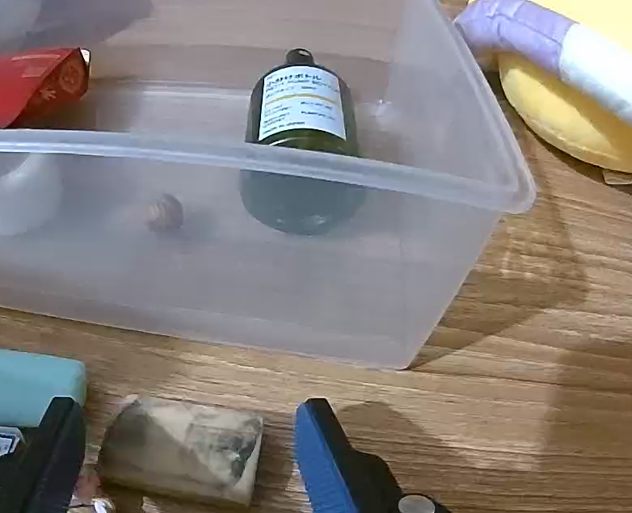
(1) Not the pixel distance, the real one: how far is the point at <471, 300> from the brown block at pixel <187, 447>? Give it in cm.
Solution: About 10.9 centimetres.
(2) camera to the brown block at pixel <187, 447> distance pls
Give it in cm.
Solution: About 11.4 centimetres.
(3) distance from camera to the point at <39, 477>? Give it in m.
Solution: About 0.070 metres.
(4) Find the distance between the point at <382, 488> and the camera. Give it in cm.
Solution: About 8.3 centimetres.
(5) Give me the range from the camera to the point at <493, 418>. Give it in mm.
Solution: About 142 millimetres.
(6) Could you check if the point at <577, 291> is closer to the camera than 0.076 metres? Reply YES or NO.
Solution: NO.
